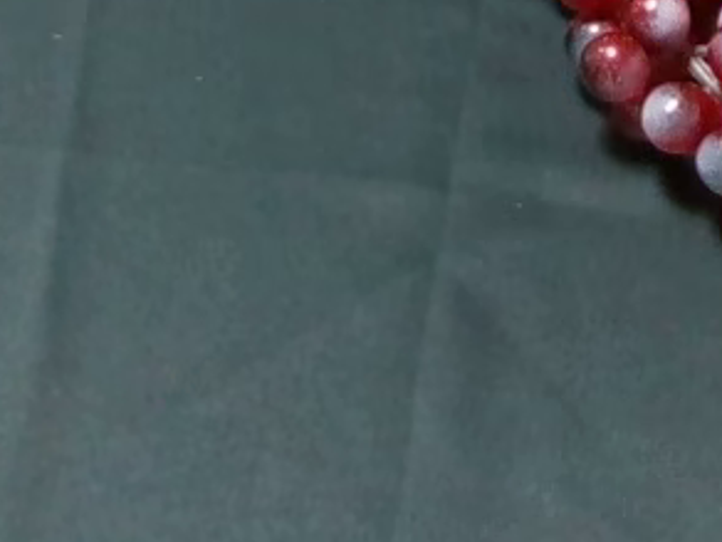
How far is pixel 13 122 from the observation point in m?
0.428

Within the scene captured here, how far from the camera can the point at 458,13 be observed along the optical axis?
447mm

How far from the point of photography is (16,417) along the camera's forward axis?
384 mm

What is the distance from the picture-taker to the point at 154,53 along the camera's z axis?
44.0 cm

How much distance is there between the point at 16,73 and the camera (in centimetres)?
43.6

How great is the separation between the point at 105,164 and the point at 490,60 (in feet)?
0.375

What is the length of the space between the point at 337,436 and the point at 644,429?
0.255 feet

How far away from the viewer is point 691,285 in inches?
15.79

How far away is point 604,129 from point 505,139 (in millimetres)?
29

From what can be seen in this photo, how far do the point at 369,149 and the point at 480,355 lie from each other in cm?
7.1

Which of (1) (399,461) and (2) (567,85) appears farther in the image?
(2) (567,85)

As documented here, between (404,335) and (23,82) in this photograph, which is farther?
(23,82)

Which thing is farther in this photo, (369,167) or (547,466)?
(369,167)

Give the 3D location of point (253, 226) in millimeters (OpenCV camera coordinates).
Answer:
(-29, -12, 411)

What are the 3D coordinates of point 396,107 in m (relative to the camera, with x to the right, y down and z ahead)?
(0.010, -0.047, 0.430)

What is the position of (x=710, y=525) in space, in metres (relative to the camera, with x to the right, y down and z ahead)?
(0.086, 0.063, 0.368)

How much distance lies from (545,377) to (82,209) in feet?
0.435

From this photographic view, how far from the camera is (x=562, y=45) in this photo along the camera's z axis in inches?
17.37

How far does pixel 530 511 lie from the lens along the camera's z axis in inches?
14.60

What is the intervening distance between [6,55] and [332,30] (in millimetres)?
93

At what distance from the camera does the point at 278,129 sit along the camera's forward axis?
427mm
